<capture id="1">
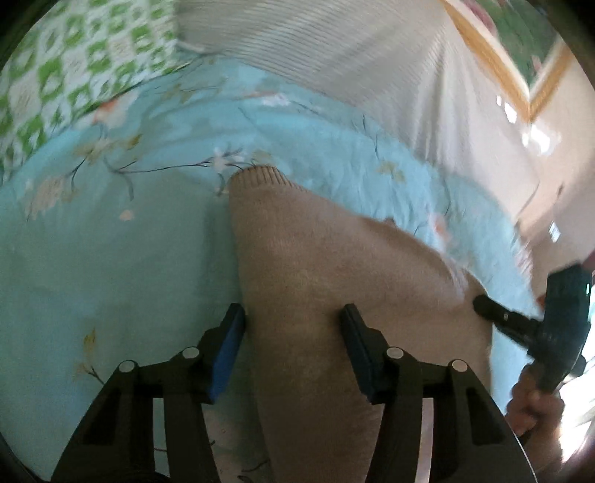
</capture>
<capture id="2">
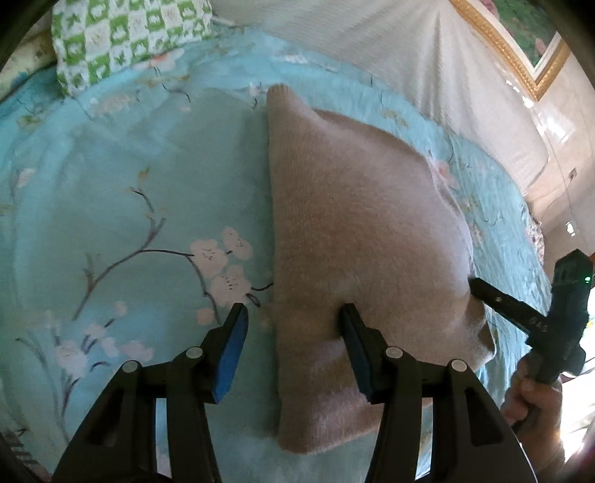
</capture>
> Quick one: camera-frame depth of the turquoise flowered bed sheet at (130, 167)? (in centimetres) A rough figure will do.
14 cm
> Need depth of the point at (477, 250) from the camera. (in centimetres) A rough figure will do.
29 cm
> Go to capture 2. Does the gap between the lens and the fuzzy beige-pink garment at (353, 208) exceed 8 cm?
Yes
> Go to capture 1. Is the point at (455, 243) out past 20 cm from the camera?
Yes
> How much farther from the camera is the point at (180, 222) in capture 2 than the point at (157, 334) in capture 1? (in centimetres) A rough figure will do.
3 cm
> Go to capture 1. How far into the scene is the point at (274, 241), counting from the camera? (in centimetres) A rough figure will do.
13 cm
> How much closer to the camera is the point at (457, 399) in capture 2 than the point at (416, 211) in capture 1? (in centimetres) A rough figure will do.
28 cm
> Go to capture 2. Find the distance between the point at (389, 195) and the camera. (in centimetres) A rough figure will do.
15 cm
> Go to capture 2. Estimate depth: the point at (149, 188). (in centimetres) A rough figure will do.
14 cm
